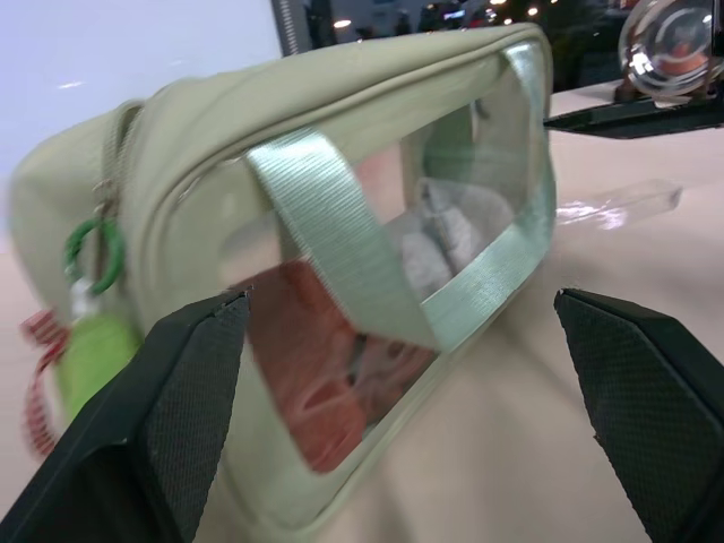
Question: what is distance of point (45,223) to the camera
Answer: 5.5 inches

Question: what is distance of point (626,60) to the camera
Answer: 25.0 inches

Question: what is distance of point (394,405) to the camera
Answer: 7.6 inches

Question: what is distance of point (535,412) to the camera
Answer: 7.7 inches

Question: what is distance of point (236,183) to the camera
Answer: 4.8 inches

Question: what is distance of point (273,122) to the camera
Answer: 4.9 inches

